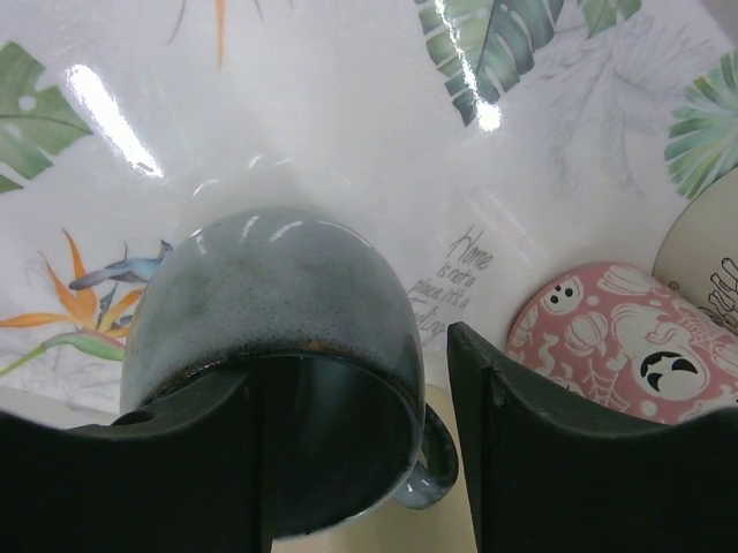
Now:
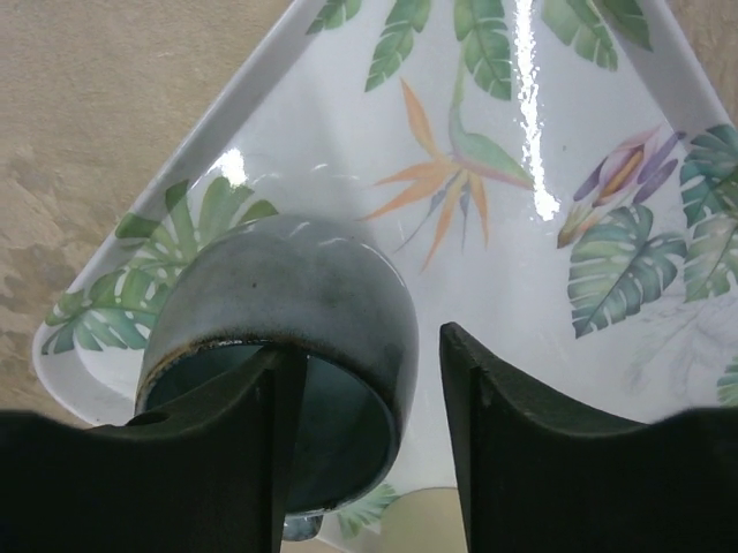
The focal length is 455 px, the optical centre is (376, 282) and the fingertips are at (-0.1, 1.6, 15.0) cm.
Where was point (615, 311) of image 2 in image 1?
[502, 71]
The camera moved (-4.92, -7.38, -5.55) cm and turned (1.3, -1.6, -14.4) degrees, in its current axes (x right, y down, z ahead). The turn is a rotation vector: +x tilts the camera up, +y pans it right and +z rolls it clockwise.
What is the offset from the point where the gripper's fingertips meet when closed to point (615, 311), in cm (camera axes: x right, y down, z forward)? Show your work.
Same point in image 1: (502, 71)
Lens distortion: small
Corrected for the turn = (502, 71) rotated by (-1.3, 1.6, 14.4) degrees = (562, 121)
Disparity in y = 121 − 311 = -190 px
Pixels from centre = 121 − 282 = -161 px
Depth = (focal length × move down − pixels from centre × move ahead) / disparity = (455 × (-7.38) − (-161) × (-5.55)) / (-190) = (-3357.9 − 893.55) / (-190) = -4251.45 / (-190) = 22.4 cm
Right of the camera ≈ 11.9 cm
Down from the camera ≈ 1.5 cm
Offset = (right, down, depth) − fingertips = (11.9, 1.5, 22.4) − (-0.1, 1.6, 15.0) = (12.0, -0.1, 7.4) cm
Between the fingers? no
